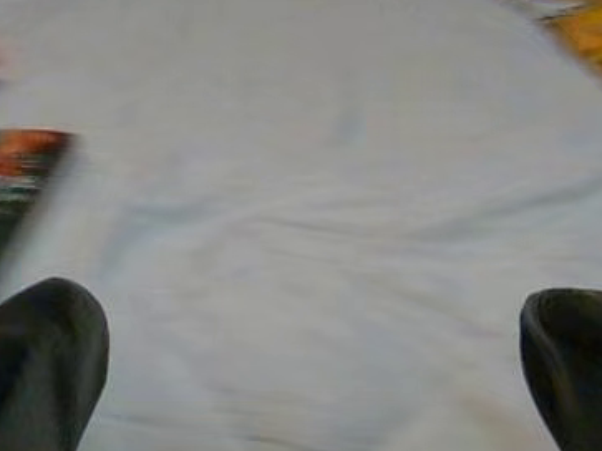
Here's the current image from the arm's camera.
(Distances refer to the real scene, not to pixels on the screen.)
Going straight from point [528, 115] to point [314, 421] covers 401 mm.
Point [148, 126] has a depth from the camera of 522 mm.
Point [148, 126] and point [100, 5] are 418 mm apart.
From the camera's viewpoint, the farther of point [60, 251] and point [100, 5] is point [100, 5].
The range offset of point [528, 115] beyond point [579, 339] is 517 mm.
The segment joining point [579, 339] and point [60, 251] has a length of 330 mm.
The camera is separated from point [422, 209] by 442 mm.
